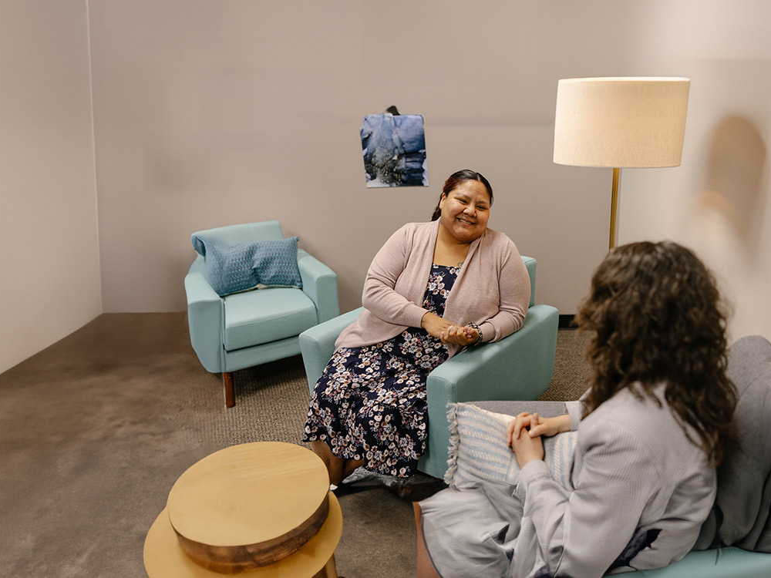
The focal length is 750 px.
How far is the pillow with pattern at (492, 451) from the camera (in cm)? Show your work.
Opposite edges: (449, 444), (574, 451)
Real size ≈ 33.5 cm
Size in the image = √((574 − 449)² + (451 − 444)²) = 125 px
Depth = focal length × real size ÷ size in the image = 750 × 33.5 ÷ 125 = 201.0 cm
